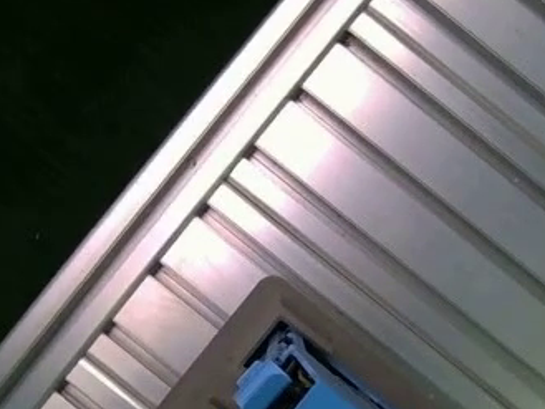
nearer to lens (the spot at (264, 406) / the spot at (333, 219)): The spot at (264, 406).
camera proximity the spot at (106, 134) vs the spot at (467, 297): The spot at (467, 297).
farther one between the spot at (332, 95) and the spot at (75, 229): The spot at (75, 229).
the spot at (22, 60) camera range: 120.7 cm.
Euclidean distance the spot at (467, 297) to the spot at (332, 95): 12.9 cm.
